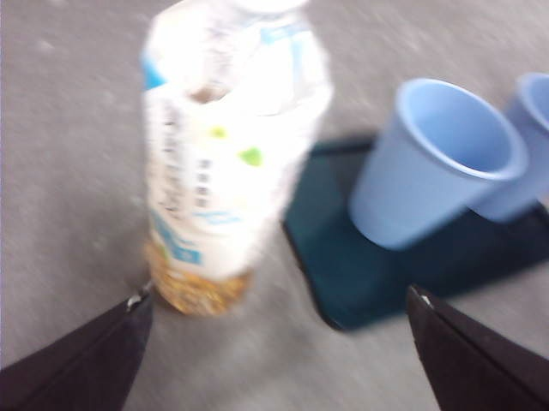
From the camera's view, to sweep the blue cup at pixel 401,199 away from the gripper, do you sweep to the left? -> no
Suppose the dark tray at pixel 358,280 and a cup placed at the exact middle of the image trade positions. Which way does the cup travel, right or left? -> right
